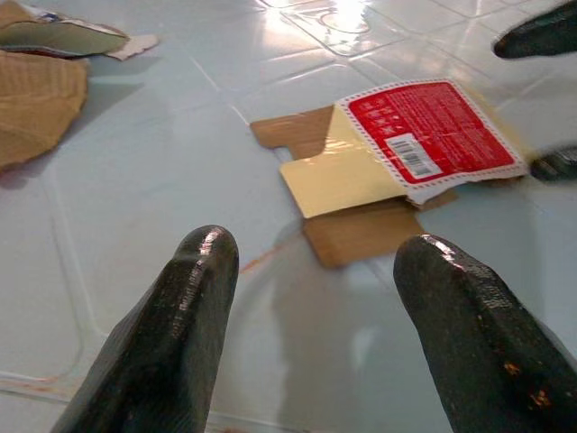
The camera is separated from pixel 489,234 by 170 mm.
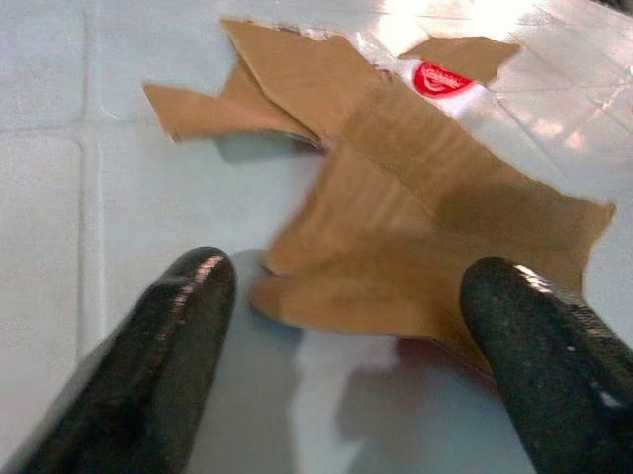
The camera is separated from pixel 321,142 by 148 mm.
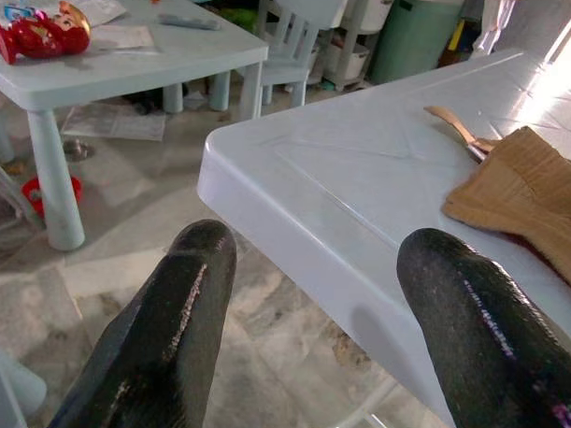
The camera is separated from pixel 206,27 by 1122 mm.
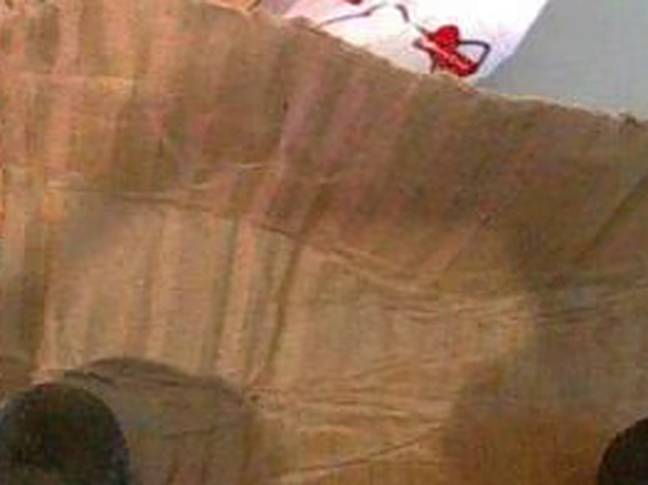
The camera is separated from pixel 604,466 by 97 mm.
